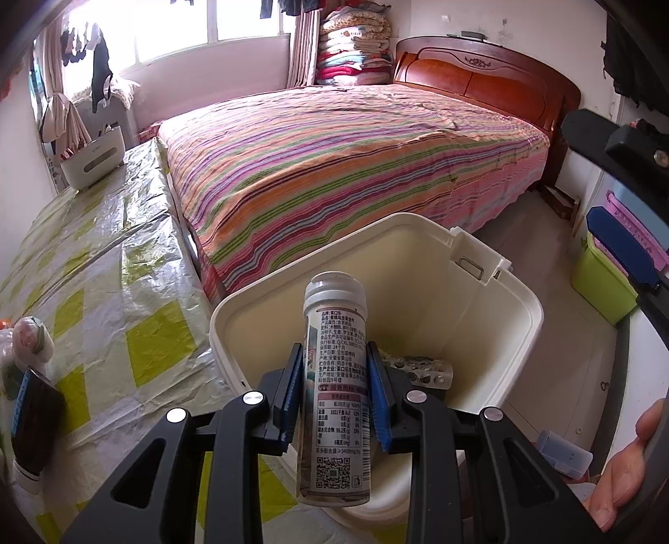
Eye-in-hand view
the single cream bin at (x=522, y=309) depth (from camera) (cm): 17.2
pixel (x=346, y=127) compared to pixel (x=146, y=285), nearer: pixel (x=146, y=285)
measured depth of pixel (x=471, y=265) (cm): 21.4
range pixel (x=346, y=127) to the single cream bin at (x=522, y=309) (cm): 46.7
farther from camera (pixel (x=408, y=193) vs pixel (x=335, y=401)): pixel (x=408, y=193)
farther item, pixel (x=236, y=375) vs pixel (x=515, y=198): pixel (x=515, y=198)
